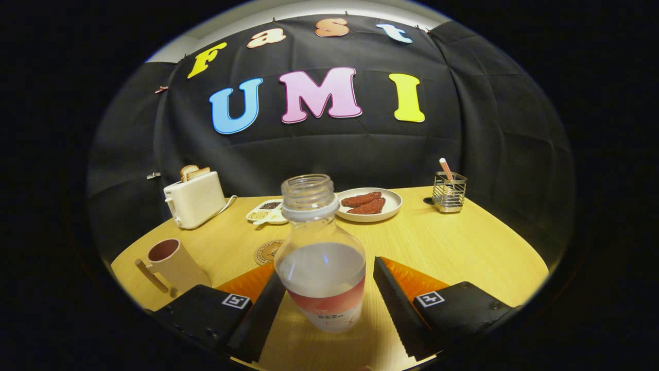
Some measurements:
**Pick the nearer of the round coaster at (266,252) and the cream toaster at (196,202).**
The round coaster.

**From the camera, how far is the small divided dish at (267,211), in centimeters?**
46.4 cm.

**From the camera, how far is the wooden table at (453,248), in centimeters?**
22.3 cm.

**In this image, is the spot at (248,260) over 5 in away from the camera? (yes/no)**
Yes.

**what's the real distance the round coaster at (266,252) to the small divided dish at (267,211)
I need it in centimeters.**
21.4 cm.

